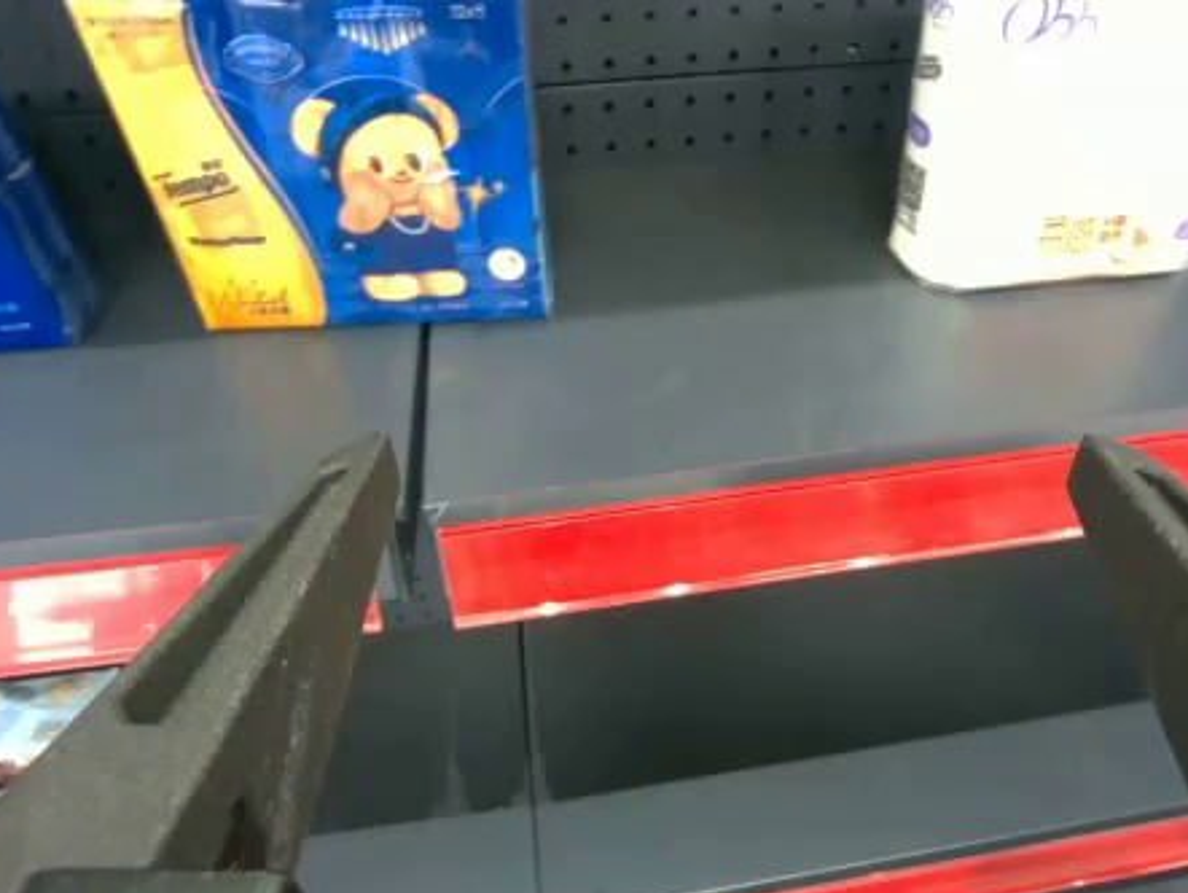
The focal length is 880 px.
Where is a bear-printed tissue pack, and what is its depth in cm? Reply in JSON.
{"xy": [326, 117], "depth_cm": 34.5}
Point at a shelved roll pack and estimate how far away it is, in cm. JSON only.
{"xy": [1084, 95], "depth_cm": 37.7}
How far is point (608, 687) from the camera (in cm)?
75.3
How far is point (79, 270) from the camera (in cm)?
41.4
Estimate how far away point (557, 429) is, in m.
0.356
